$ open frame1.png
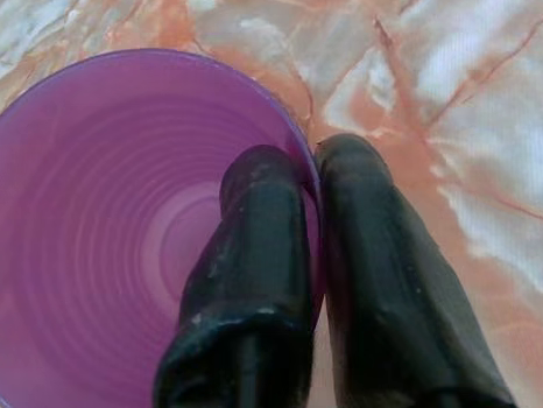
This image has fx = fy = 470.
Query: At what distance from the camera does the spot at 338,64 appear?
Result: The depth is 19.1 centimetres.
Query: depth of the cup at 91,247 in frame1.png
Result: I'd estimate 13.6 centimetres.
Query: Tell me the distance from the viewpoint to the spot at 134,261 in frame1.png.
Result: Roughly 14.6 centimetres from the viewpoint.
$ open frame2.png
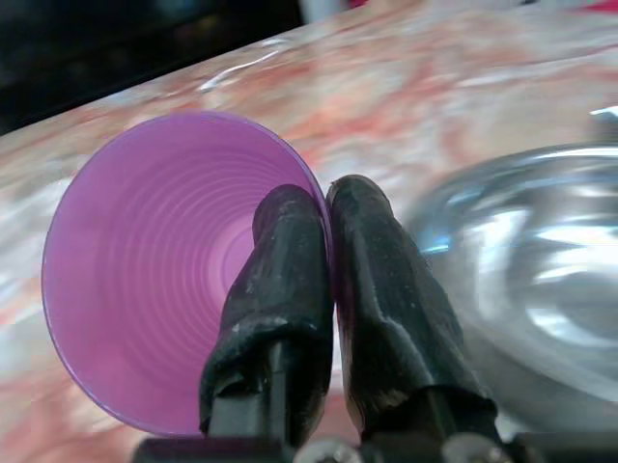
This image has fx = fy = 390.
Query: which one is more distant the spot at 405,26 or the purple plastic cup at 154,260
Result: It's the spot at 405,26.
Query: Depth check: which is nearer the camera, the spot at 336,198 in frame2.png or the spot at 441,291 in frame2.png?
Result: The spot at 441,291 in frame2.png is closest.
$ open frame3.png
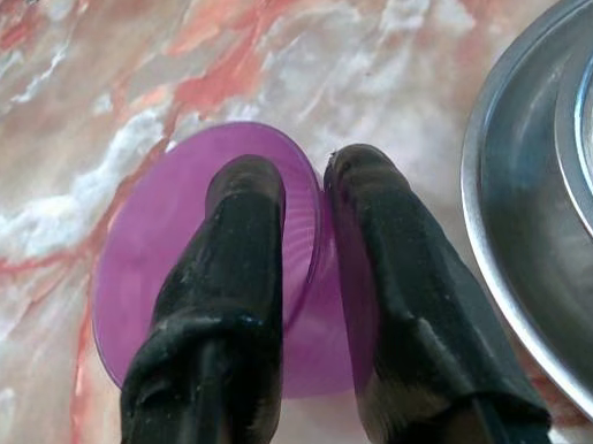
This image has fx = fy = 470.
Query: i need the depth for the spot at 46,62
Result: It's about 36.1 centimetres away.
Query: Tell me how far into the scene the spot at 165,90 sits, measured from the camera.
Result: Depth: 28.3 centimetres.
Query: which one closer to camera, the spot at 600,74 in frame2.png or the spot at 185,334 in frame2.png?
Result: The spot at 185,334 in frame2.png sits closer.
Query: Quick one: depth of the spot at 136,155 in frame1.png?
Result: It's about 13.6 centimetres away.
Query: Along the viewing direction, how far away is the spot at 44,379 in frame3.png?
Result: Approximately 21.0 centimetres.
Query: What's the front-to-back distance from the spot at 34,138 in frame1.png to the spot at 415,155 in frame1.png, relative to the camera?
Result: Roughly 4.6 centimetres farther from the camera.
